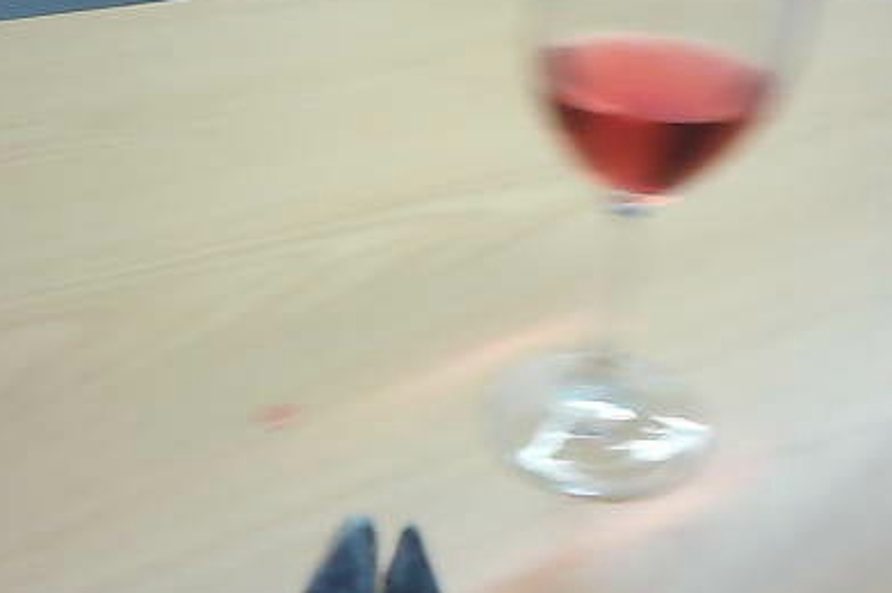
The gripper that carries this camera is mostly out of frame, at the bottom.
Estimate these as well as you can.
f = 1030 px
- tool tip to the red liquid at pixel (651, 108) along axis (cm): 17
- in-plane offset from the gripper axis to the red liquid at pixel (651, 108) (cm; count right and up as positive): [5, -4]
